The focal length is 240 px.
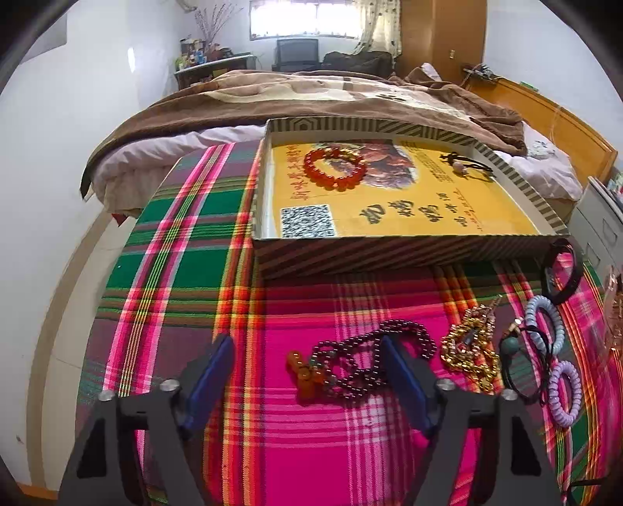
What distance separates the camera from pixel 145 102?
3.742ft

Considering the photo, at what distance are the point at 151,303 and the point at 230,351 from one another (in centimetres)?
7.7

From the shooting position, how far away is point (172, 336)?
122 millimetres

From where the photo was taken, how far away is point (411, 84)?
1230 millimetres

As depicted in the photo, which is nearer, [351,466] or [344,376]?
[351,466]

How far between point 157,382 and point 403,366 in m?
0.126

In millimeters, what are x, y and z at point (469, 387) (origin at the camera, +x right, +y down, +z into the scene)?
(91, 65, 102)

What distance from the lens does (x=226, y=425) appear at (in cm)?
9.4

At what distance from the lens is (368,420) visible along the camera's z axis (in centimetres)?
9.7

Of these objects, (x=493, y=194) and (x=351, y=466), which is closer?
(x=351, y=466)

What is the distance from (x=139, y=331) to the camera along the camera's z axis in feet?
0.401

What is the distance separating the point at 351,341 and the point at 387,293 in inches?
1.65

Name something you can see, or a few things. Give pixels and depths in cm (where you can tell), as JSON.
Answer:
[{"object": "purple spiral tie", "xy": [565, 393]}, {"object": "striped box", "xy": [389, 256], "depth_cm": 13.6}, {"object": "orange pendant", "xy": [304, 374], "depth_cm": 10.4}, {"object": "blue spiral tie", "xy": [545, 319]}, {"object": "red bead bracelet", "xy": [335, 167]}, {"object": "teal bead", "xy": [514, 346]}]

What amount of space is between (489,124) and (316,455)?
1317 mm

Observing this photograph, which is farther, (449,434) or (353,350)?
(353,350)

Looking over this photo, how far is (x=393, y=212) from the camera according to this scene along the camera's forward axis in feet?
0.608

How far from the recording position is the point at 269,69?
1.720 meters

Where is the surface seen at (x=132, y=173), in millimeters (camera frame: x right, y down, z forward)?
(-421, -237, 420)
